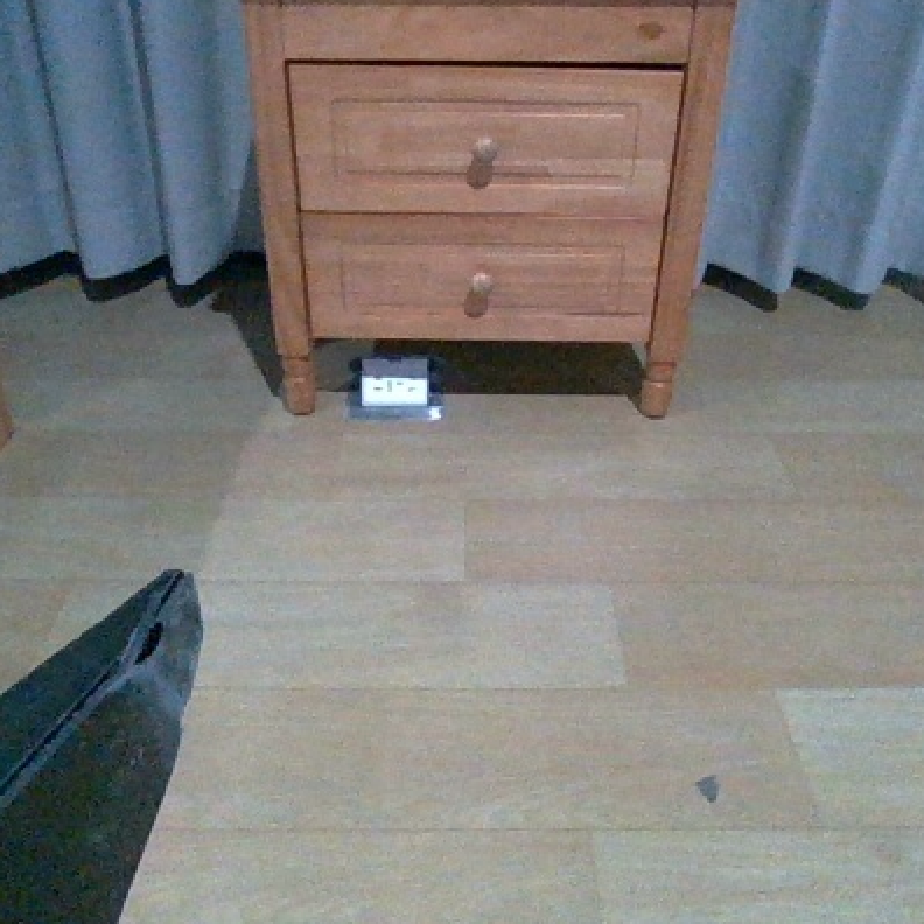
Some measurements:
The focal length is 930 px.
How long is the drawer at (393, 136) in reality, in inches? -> About 14in
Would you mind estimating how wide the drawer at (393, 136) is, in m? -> About 0.13m
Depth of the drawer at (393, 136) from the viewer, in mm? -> About 897mm
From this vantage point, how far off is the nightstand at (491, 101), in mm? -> About 886mm
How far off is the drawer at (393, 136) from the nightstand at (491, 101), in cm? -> About 10cm
